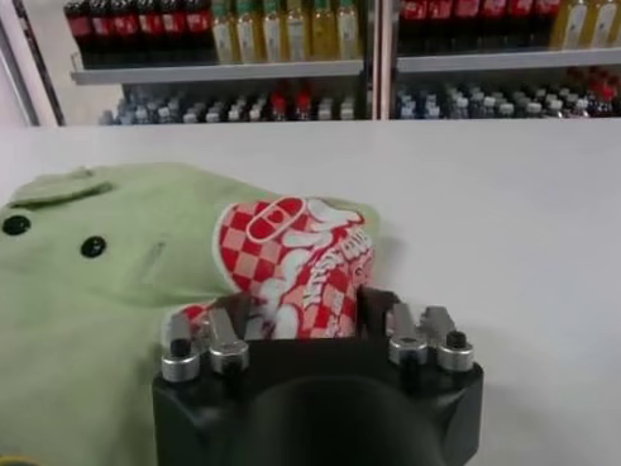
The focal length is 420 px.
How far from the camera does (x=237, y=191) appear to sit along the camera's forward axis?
0.32 meters

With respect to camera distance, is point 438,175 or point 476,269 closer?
point 476,269

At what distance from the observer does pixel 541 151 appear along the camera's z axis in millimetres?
386

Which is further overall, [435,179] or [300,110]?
[300,110]

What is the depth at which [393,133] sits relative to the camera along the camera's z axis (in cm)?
44.7

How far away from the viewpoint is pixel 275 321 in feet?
0.77

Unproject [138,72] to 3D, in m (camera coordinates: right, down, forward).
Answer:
(-0.512, -0.476, 1.260)

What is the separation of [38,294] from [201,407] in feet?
0.51

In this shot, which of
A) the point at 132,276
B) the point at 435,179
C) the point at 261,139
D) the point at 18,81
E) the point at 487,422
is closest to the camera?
the point at 487,422

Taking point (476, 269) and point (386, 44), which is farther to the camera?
point (386, 44)

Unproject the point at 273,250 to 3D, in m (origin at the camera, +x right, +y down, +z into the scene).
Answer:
(-0.022, 0.010, 0.255)

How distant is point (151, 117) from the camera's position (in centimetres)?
136.2

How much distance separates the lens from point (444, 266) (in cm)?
24.4

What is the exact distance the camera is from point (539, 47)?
3.839 feet

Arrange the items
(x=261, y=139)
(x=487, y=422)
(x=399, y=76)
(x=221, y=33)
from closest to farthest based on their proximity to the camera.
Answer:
1. (x=487, y=422)
2. (x=261, y=139)
3. (x=221, y=33)
4. (x=399, y=76)

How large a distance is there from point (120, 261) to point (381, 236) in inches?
6.51

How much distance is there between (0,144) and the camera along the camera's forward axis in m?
0.47

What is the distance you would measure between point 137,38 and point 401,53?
781 mm

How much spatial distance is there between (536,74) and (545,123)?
1.17 metres

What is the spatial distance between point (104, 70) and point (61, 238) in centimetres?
120.0

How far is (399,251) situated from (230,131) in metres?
0.29

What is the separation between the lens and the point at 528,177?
34.0cm

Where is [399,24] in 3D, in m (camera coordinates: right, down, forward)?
(0.249, -0.583, 1.173)
